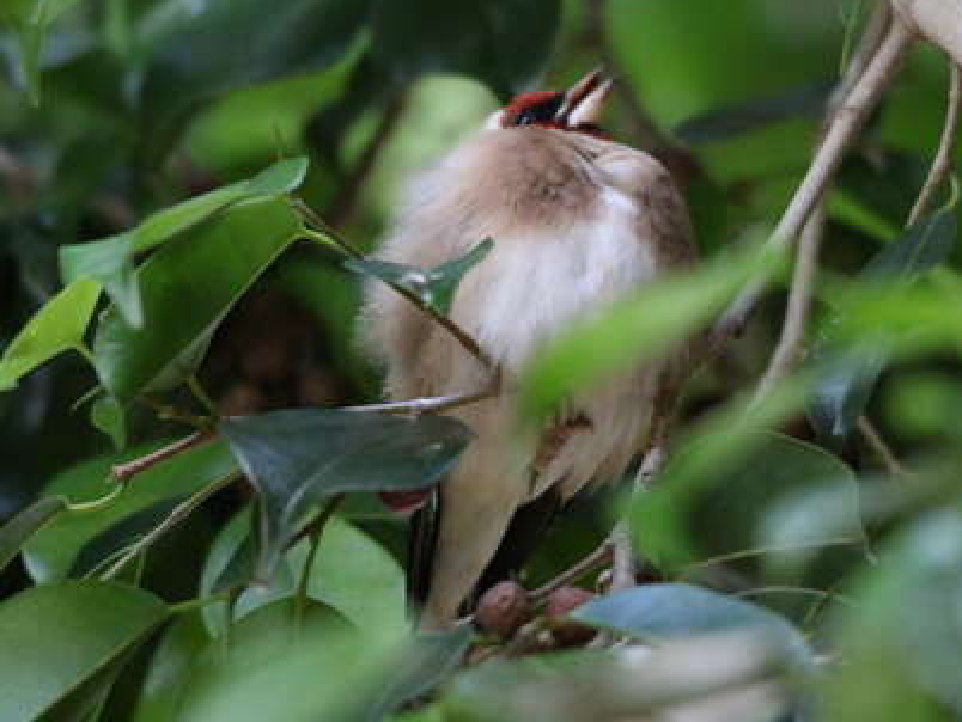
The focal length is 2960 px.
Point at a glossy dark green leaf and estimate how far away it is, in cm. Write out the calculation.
Location: (161, 230)
Edges: (63, 280), (305, 158)
Apparent span = √((305 − 63)² + (280 − 158)²) = 271 px
Actual span ≈ 4.8 cm
Depth = focal length × actual span / apparent span = 2960 × 4.8 / 271 = 52.4 cm
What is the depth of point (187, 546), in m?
0.711
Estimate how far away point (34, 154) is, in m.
0.894
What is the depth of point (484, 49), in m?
0.774
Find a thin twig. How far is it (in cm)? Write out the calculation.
Location: (817, 223)
Edges: (764, 395), (884, 3)
Apparent span = √((884 − 764)² + (395 − 3)²) = 410 px
Actual span ≈ 8.9 cm
Depth = focal length × actual span / apparent span = 2960 × 8.9 / 410 = 64.3 cm
